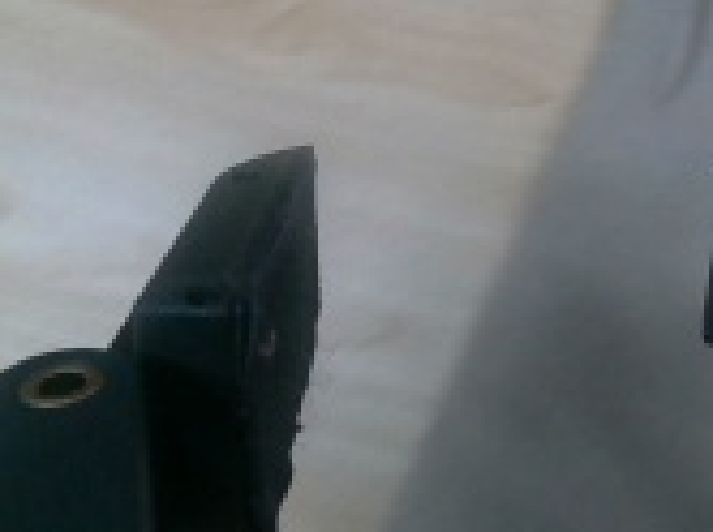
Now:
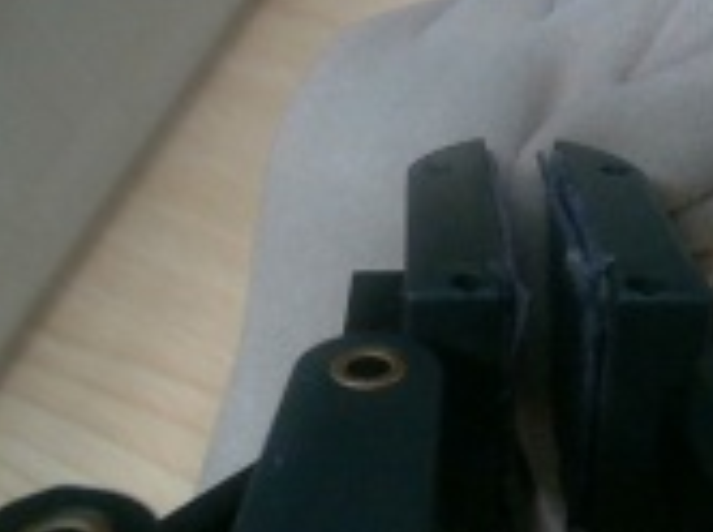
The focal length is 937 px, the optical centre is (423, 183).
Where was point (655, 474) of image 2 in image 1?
on the gripper
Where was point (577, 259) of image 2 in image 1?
on the gripper
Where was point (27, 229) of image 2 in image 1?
out of view
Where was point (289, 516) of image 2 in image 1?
on the gripper
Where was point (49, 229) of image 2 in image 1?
out of view
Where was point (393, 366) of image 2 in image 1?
on the gripper
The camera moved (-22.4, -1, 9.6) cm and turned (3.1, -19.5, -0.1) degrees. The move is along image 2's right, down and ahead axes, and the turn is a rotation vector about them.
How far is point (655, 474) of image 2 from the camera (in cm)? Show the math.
In image 1: it moves with the camera, so can't triangulate
Estimated depth ≈ 7.9 cm
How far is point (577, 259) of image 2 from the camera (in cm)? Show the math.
In image 1: it moves with the camera, so can't triangulate
Estimated depth ≈ 8.4 cm
